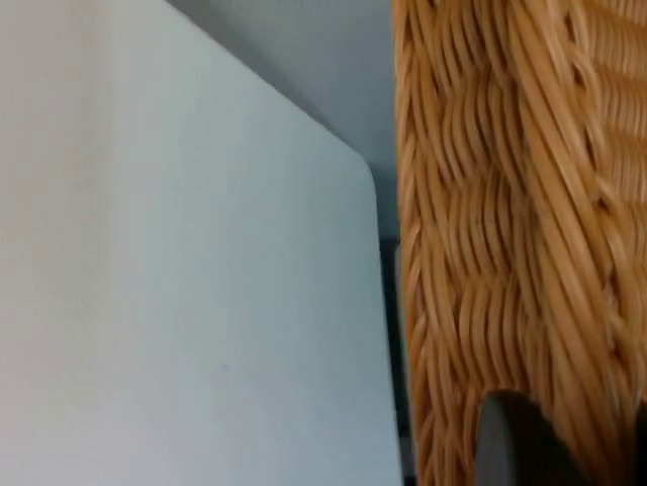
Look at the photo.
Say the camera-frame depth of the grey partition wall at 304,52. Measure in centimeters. 58.4 cm
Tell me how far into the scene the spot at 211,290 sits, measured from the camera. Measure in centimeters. 45.0 cm
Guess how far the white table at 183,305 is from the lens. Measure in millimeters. 421 mm
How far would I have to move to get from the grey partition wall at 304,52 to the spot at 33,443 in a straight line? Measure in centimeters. 41.4 cm
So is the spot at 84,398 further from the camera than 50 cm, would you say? No
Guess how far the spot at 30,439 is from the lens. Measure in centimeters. 30.8 cm
